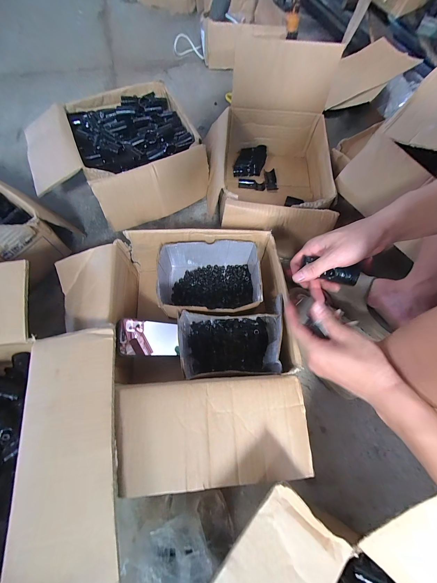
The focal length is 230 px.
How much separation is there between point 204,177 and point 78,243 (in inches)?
15.29

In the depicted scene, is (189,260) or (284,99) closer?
(189,260)

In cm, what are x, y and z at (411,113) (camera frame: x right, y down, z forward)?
(42.3, -39.2, 50.3)

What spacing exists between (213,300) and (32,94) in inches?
44.96

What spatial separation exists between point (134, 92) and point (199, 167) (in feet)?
1.108

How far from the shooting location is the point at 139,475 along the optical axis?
30.9 cm

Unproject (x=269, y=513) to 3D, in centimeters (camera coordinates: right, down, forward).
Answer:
(6.0, 26.0, 26.8)

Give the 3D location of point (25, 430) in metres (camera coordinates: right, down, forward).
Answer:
(-0.258, 0.186, 0.306)

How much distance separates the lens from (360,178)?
525 mm

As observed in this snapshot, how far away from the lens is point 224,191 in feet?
1.775

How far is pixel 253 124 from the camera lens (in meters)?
0.690

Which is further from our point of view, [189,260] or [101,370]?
[189,260]

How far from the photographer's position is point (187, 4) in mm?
1188

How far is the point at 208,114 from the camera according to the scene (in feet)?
2.827

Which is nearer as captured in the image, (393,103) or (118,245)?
(118,245)

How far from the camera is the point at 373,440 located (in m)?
0.459

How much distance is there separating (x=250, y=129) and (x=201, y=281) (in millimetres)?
516

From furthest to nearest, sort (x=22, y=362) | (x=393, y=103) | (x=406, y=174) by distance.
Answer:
(x=393, y=103) > (x=406, y=174) > (x=22, y=362)

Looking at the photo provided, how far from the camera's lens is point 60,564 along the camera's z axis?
0.263 meters

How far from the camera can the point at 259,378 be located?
0.366 metres

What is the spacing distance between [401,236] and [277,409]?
0.301 meters

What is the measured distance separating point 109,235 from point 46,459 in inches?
19.64

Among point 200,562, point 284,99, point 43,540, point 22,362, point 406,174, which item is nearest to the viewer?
point 43,540
